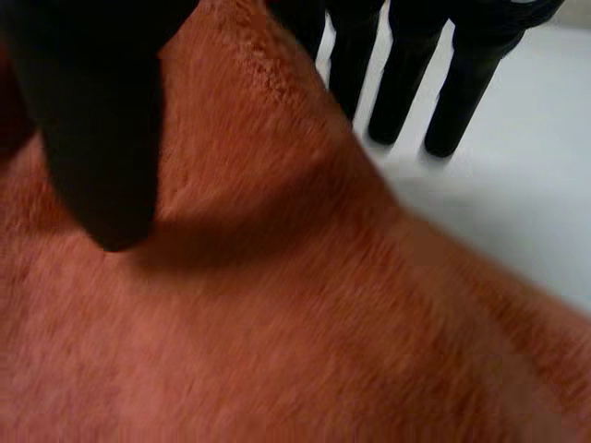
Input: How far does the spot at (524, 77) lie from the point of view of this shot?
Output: roughly 0.388 metres
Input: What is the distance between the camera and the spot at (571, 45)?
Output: roughly 0.435 metres
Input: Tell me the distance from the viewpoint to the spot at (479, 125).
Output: roughly 0.339 metres
